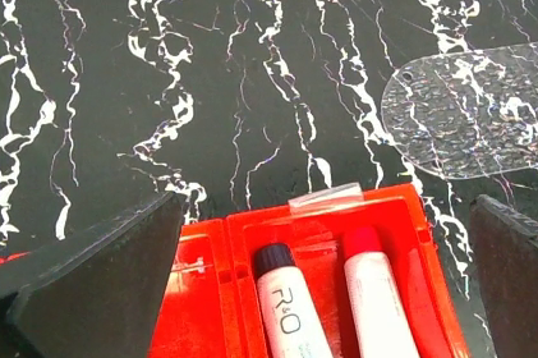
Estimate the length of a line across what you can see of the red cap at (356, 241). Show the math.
Real size ≈ 2.6 cm
Opposite edges: (342, 245), (379, 237)
Size in pixels = sqrt((379 - 342)^2 + (245 - 237)^2) = 38 px
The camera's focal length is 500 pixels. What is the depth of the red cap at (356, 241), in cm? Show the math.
Depth = focal length * real size / size in pixels = 500 * 2.6 / 38 = 34.2 cm
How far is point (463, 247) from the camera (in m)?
0.385
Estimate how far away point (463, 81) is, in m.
0.448
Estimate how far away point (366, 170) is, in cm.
40.2
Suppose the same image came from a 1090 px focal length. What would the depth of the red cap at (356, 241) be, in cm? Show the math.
Depth = focal length * real size / size in pixels = 1090 * 2.6 / 38 = 74.6 cm
